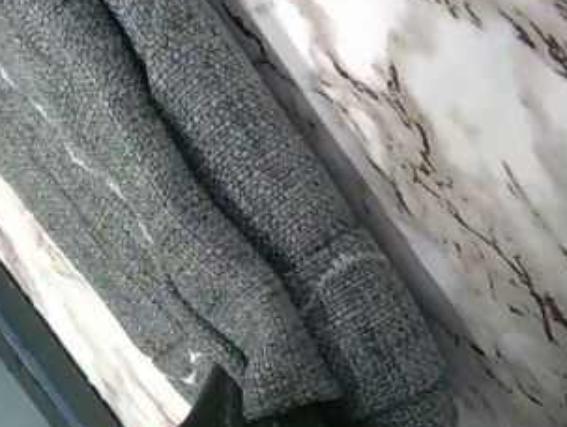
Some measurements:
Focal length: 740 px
**Question:** At what distance from the camera does pixel <210, 27> appear? I need it in cm. Return JSON.
**Answer:** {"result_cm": 11.6}

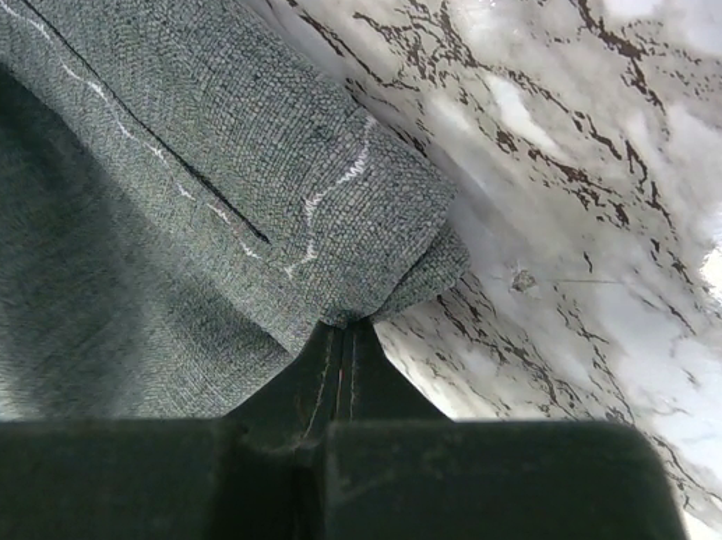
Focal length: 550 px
**Question:** At what distance from the camera does pixel <235, 500> appear? I need it in cm. Return JSON.
**Answer:** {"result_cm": 4.3}

